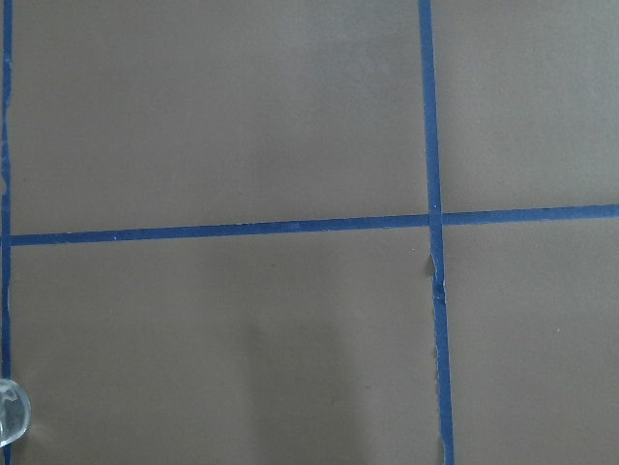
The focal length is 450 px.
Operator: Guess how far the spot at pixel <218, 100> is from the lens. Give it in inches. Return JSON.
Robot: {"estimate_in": 16.1}
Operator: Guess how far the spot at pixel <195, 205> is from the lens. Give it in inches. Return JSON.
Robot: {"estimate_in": 16.0}
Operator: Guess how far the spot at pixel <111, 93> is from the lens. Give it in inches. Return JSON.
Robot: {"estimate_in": 16.6}
